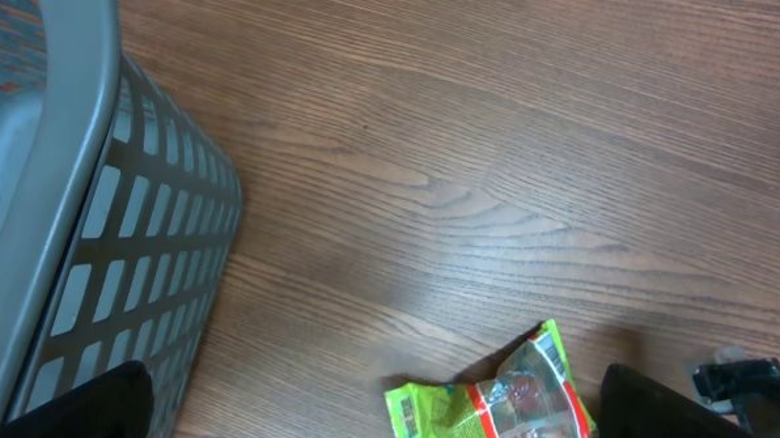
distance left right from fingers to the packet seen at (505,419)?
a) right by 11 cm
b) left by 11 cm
a
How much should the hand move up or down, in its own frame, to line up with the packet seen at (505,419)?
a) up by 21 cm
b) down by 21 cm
b
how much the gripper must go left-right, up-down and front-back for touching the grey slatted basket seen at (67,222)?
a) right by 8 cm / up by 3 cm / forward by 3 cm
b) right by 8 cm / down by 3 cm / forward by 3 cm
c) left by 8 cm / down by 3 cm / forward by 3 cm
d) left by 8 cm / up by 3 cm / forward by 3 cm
d
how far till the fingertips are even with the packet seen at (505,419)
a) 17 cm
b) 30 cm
a
